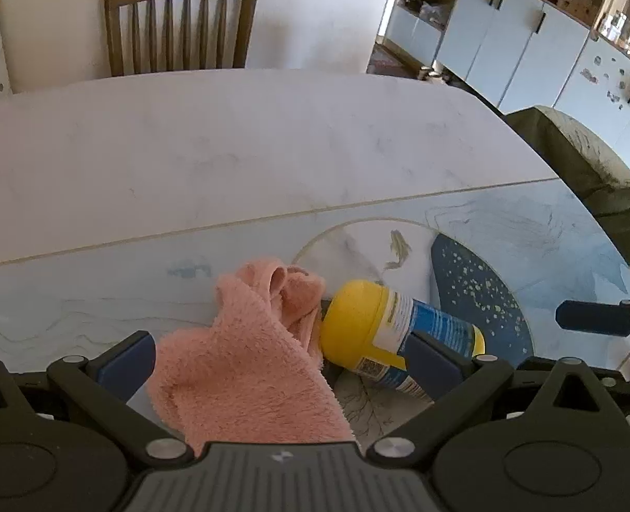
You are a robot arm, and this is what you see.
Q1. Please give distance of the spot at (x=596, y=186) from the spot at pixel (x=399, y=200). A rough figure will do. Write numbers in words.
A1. five hundred sixty-six millimetres

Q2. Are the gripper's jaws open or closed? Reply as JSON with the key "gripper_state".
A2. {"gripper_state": "open"}

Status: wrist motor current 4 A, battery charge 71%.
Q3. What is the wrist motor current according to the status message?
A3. 4 A

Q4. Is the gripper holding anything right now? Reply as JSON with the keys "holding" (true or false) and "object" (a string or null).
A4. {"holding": false, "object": null}

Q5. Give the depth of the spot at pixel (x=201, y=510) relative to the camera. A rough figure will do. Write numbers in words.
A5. forty-three millimetres

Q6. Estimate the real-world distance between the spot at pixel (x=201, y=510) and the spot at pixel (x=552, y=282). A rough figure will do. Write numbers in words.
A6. four hundred sixty-one millimetres

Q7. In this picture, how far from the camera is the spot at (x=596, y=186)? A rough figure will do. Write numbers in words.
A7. six hundred fifty-seven millimetres

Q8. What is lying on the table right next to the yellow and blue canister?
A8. A pink fluffy cloth

